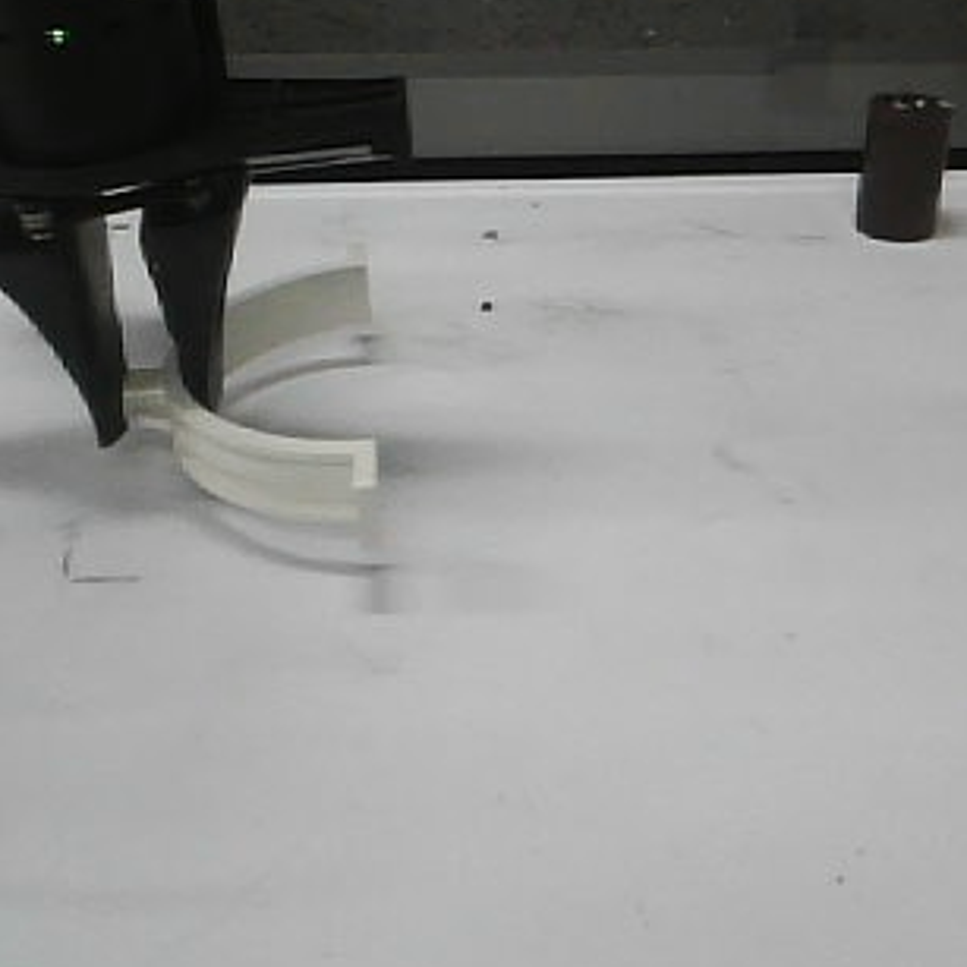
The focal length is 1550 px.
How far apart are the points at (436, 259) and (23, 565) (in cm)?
23.0
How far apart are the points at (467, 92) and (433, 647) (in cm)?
33.0
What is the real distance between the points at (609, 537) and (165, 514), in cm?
12.3
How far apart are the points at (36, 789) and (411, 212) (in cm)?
34.1
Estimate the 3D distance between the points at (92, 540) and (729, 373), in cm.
21.1
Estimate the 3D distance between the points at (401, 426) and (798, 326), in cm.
15.0
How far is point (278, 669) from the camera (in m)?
0.370
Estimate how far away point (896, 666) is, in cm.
36.7
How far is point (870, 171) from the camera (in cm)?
58.3
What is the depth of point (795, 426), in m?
0.469
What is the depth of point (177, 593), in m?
0.397
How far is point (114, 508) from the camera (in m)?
0.433
